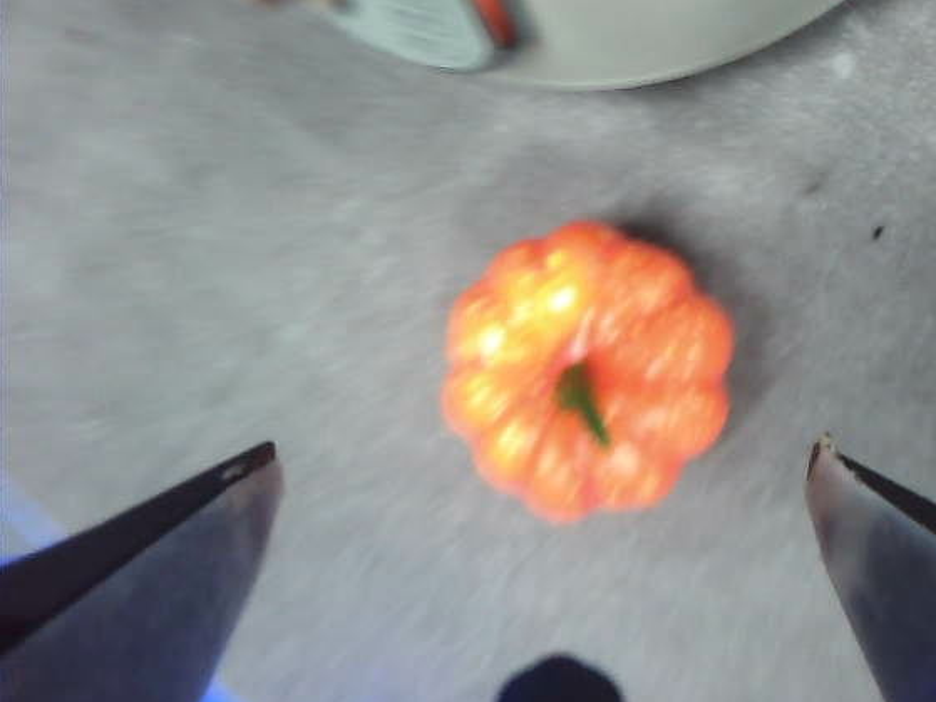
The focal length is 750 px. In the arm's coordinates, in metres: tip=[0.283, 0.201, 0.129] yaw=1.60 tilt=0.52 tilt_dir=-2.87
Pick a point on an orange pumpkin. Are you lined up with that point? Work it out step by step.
Orange pumpkin: pixel (585, 391)
Going straight down, the gripper lands at: (580, 449)
Offset right in the picture ≈ 0.001 m
Offset up in the picture ≈ 0.015 m
Picture right, in the arm's axes = (cos(yaw), sin(yaw)) = (cos(1.60), sin(1.60)) = (-0.029, 1.000)
Picture up, in the arm's axes = (-sin(yaw), cos(yaw)) = (-1.000, -0.029)
Move = offset right × picture right + offset up × picture up = 0.001 × (-0.029, 1.000) + 0.015 × (-1.000, -0.029) = (-0.015, 0.001) m
Goal = tip + move = (0.283, 0.201) + (-0.015, 0.001) = (0.268, 0.202) m
Length of the move = √((-0.015)² + 0.001²) = 0.015 m
Lined up (within 0.02 m)? 0.015 < 0.02, so yes
